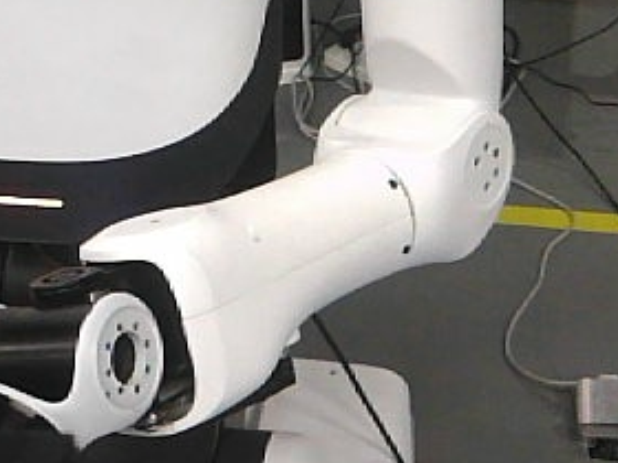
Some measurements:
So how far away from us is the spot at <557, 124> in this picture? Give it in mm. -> 2185 mm or so.
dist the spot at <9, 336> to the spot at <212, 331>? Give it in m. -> It's about 0.088 m.
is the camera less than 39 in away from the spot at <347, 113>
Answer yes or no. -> yes
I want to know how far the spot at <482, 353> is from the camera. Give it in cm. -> I'd say 167.1 cm.
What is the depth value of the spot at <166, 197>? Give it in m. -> Its depth is about 0.624 m.
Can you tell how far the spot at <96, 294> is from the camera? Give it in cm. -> Its depth is about 43.4 cm.
